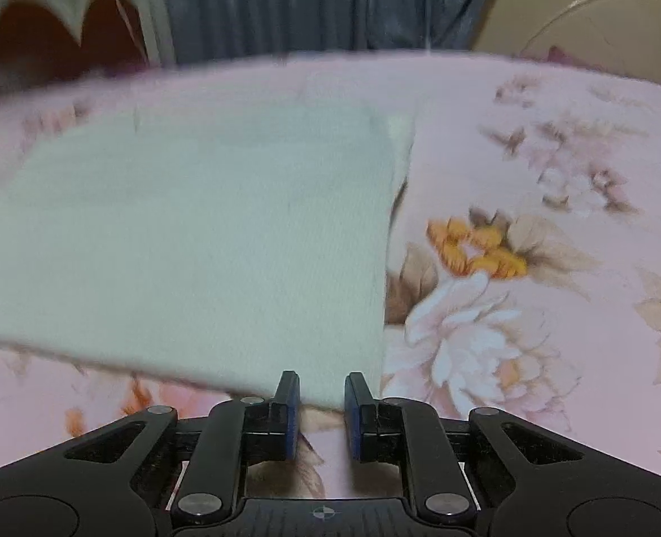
Could you estimate how far the pink sheet at x=578, y=230 is from the camera?
Answer: Roughly 25.2 cm.
Of the garment at x=189, y=252 and the cream round board at x=629, y=21, which lies nearer to the camera?
Answer: The garment.
Could you tell me how far apart the garment at x=189, y=252 and the pink sheet at x=578, y=230 really are?
Answer: Roughly 25.7 cm.
In this picture, how far from the camera is the spot at x=456, y=313?
Answer: Roughly 20.9 cm.
